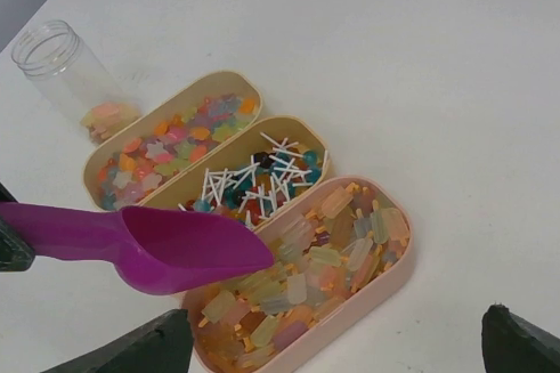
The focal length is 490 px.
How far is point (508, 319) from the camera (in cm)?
12.8
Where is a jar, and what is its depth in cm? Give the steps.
Location: (58, 63)
Endpoints: (50, 100), (98, 60)
Size in pixels = sqrt((98 - 50)**2 + (100 - 60)**2) = 62 px
True size ~ 6.2 cm
Distance from the camera = focal length * true size / size in pixels = 490 * 6.2 / 62 = 49.0 cm
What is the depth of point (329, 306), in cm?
37.3
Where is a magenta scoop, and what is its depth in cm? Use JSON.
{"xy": [176, 251], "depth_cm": 30.9}
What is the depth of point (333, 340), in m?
0.385
